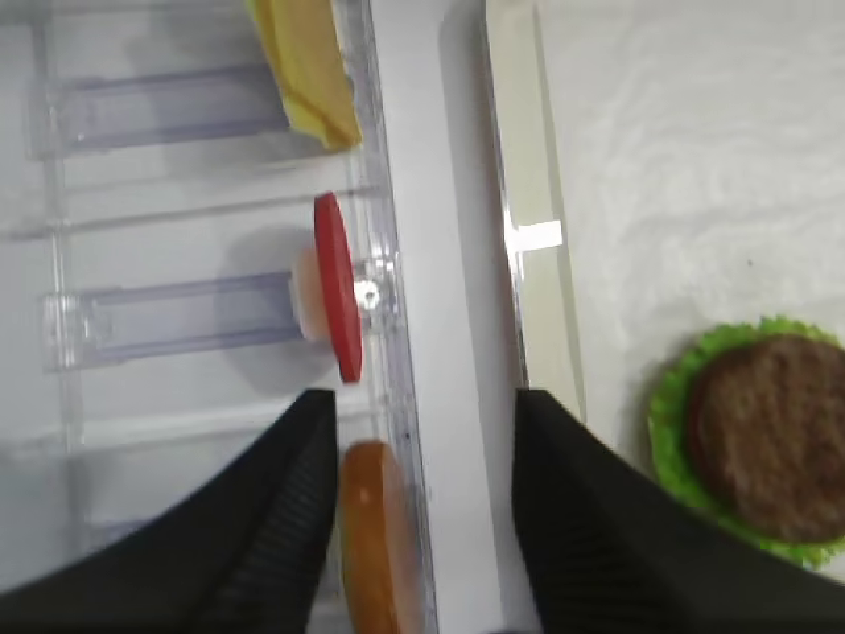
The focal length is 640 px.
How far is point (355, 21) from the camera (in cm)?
34.7
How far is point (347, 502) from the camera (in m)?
0.245
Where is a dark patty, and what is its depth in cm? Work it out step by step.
Position in the image: (767, 403)
Edges: (765, 340), (765, 534)
Apparent span = 534 - 340 = 194 px
Actual span: about 8.6 cm
Distance from the camera = focal length * actual span / apparent span = 640 * 8.6 / 194 = 28.4 cm
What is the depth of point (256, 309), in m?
0.338
